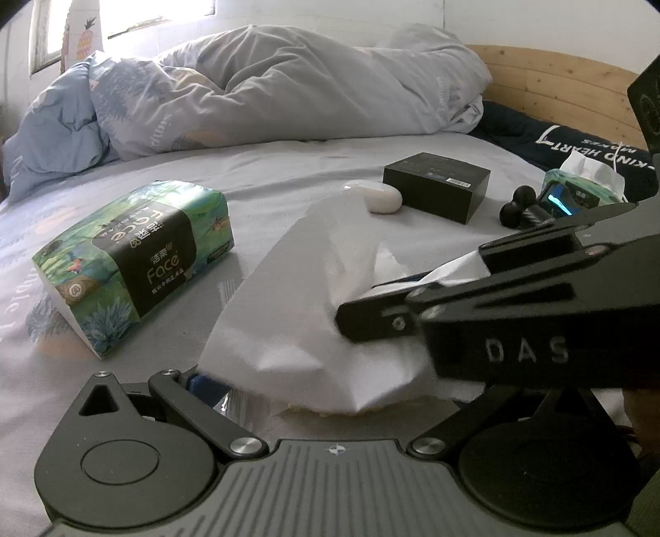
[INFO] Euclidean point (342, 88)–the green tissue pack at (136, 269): 55.3 cm.
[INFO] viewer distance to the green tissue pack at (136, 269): 14.2 cm.
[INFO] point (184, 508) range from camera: 3.9 cm.
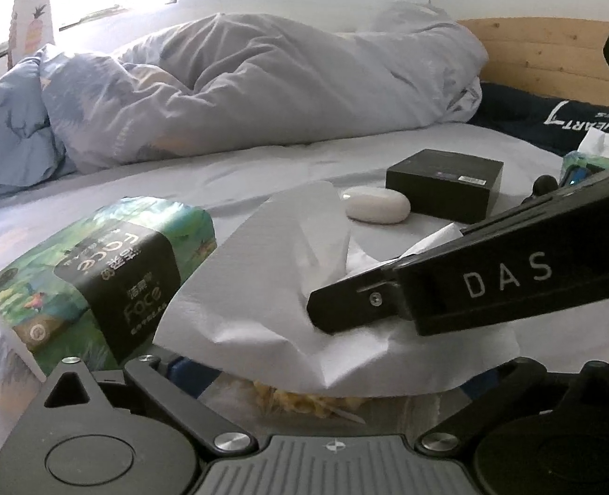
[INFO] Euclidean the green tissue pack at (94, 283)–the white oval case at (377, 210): 21.6 cm.
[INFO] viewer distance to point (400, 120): 66.2 cm.
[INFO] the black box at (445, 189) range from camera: 27.7 cm.
